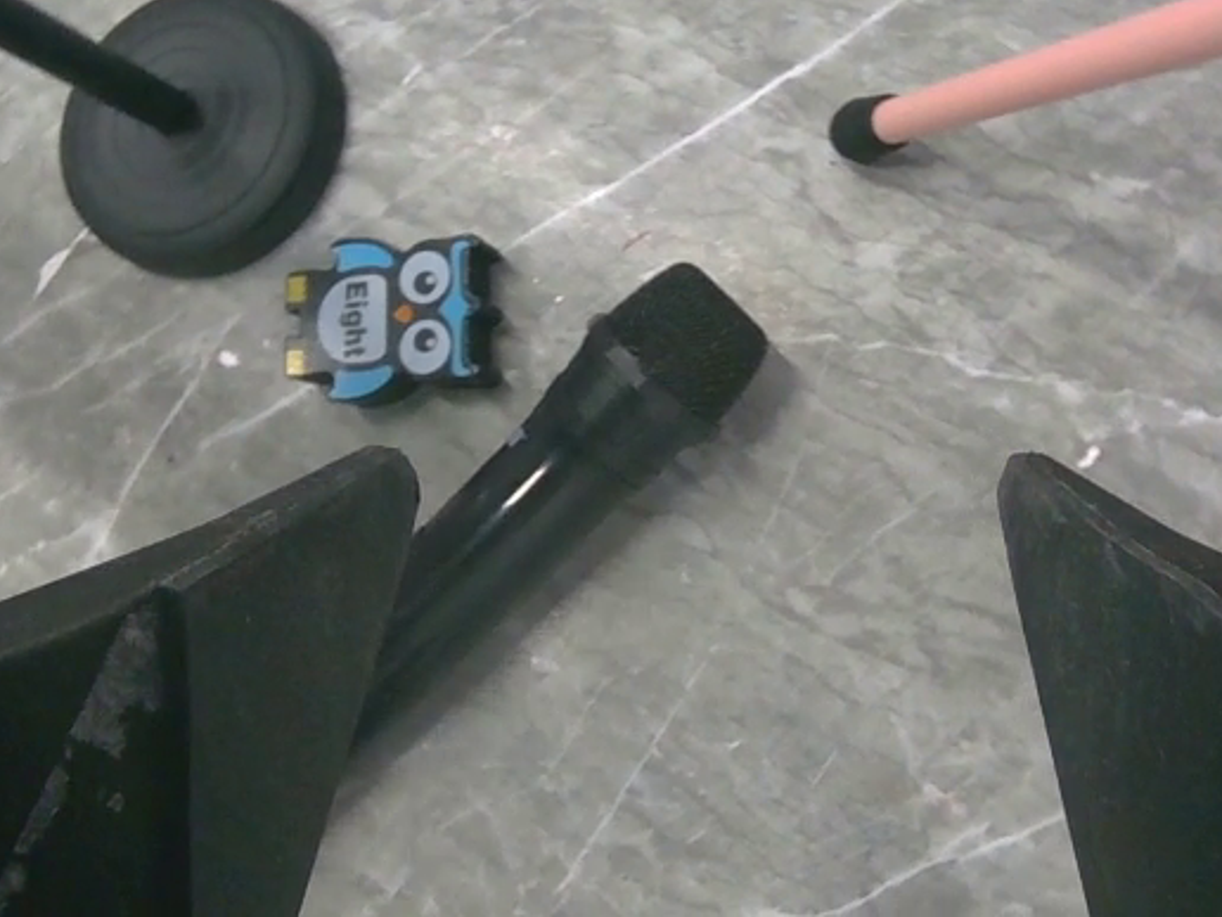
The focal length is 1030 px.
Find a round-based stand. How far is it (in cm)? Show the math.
Pixel: (193, 200)
Endpoints: (132, 262), (279, 2)
Size in the image = √((279 - 132)² + (262 - 2)²) = 299 px
Real size ≈ 10.8 cm
Distance = focal length × real size / size in the image = 1030 × 10.8 / 299 = 37.2 cm
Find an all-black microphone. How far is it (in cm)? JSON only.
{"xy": [647, 389], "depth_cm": 28.1}
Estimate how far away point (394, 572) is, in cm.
14.4
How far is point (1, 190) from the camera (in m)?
0.396
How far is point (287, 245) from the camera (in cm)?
36.7
